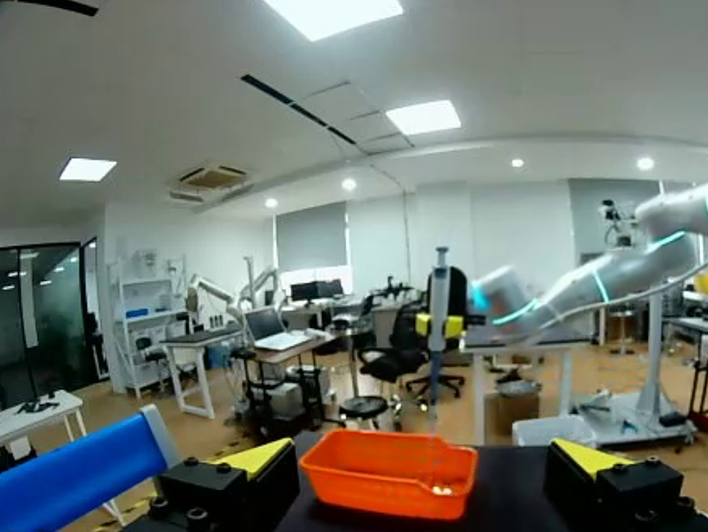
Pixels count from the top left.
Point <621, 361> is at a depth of 2.92 m.
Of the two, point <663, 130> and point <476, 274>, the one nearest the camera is point <663, 130>.
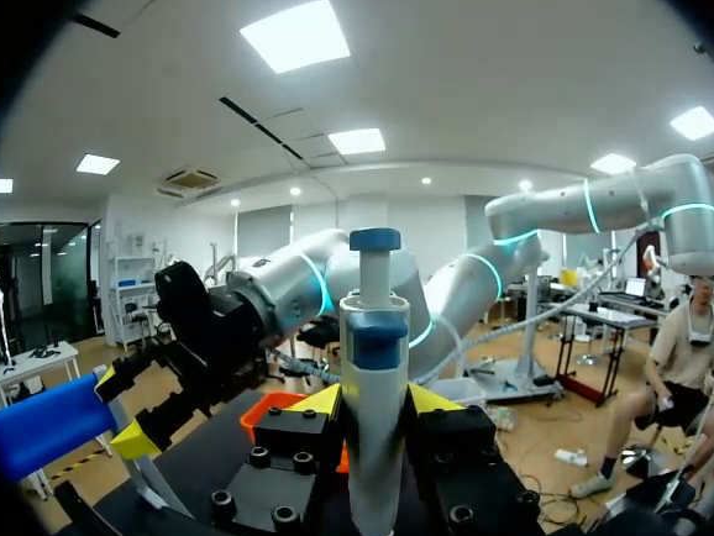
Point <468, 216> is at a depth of 4.99 m.
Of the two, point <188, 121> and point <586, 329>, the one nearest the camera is point <188, 121>.
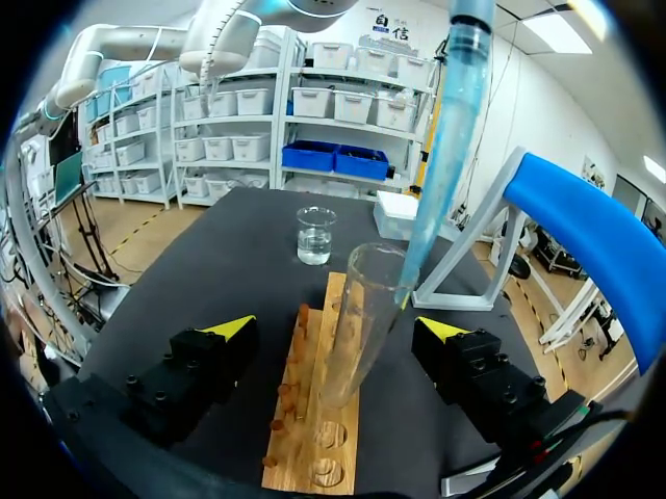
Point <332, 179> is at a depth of 2.10 m.
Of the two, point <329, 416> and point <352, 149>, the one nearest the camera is point <329, 416>.
